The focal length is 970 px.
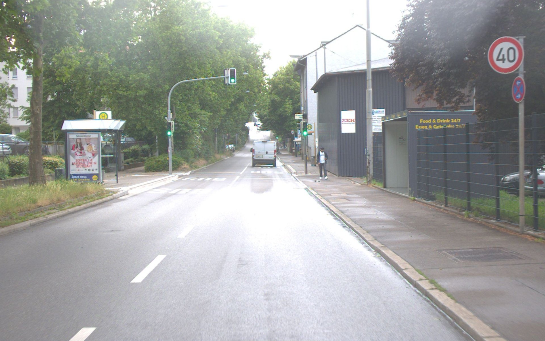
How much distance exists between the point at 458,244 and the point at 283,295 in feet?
16.6

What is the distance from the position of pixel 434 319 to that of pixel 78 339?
10.6 ft

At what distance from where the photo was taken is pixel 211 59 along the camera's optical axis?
68.4m

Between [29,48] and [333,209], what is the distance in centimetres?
977

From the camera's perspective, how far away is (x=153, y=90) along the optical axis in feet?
210

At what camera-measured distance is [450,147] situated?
23.2 meters

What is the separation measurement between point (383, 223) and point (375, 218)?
5.33ft

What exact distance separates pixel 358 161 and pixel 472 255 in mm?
39934

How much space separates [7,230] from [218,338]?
10.5 m

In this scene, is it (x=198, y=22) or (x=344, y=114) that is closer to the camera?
(x=344, y=114)

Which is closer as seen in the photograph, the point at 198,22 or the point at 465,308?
the point at 465,308

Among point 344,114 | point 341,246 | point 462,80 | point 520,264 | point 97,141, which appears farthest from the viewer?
point 344,114

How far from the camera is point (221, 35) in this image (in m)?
65.2

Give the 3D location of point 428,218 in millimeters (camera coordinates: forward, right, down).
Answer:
(20308, 3288, 1065)

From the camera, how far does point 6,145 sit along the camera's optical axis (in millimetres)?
48581

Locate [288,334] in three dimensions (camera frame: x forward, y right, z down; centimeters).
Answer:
(832, 15, 142)

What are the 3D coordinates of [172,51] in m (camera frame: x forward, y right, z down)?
(71.83, -7.24, -8.48)

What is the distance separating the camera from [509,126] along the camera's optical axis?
18462mm

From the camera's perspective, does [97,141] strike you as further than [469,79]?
Yes

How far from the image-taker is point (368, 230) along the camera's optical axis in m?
18.6

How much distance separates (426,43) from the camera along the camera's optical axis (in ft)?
69.9

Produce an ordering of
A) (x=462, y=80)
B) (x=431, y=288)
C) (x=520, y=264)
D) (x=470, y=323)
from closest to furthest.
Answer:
1. (x=470, y=323)
2. (x=431, y=288)
3. (x=520, y=264)
4. (x=462, y=80)

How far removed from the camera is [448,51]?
1953 centimetres
